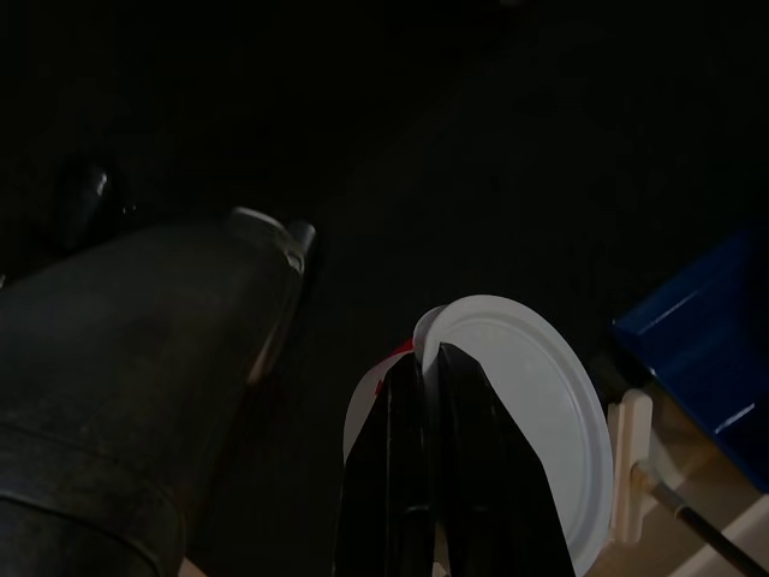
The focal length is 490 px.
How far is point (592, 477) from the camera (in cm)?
13.3
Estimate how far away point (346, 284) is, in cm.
67.8
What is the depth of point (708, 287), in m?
0.659
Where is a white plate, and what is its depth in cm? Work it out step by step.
Pixel: (529, 396)
Opposite edges: (454, 303), (612, 512)
Size in pixels = √((612 − 454)² + (512 − 303)²) = 262 px
Physical size ≈ 7.0 cm
Depth = focal length × physical size ÷ size in pixels = 490 × 7.0 ÷ 262 = 13.1 cm
